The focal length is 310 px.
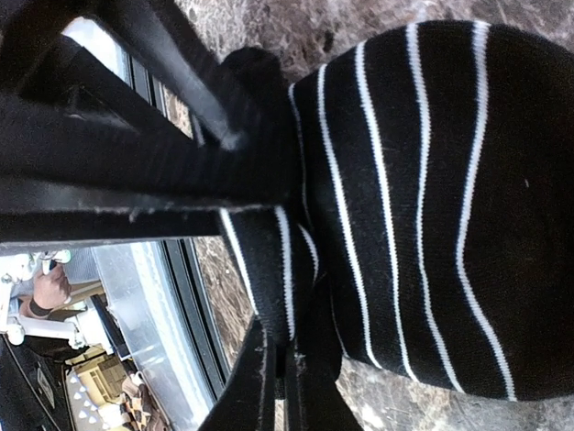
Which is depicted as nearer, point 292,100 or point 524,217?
point 524,217

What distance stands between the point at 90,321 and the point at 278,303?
0.922m

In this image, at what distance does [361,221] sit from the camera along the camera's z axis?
0.066m

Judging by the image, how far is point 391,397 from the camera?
0.080 metres

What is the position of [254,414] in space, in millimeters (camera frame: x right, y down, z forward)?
(-5, 32, 43)

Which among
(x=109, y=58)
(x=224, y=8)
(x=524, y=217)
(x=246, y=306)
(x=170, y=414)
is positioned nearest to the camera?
(x=524, y=217)

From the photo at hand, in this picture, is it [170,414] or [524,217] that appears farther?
[170,414]

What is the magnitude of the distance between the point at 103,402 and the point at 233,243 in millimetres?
4826

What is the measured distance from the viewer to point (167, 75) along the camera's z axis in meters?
0.054

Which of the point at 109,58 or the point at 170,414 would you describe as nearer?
the point at 109,58

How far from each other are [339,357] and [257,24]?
0.324ft

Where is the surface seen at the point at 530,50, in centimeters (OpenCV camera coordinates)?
(3.7, -2.5, 3.3)

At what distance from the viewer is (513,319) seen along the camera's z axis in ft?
0.150

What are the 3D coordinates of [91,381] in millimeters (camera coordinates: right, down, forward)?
(-2651, 2268, 3298)

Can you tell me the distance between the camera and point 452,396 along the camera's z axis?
2.54 inches

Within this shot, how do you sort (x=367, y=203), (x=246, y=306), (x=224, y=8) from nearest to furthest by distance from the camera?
(x=367, y=203), (x=224, y=8), (x=246, y=306)

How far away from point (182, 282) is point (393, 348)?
140 millimetres

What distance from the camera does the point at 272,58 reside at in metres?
0.071

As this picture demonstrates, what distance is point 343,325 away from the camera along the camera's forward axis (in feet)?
0.259

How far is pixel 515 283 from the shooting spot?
0.149 ft

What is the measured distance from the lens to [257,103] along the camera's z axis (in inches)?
2.50

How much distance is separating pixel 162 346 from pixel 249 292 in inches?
9.76

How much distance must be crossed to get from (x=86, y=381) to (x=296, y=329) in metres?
4.750
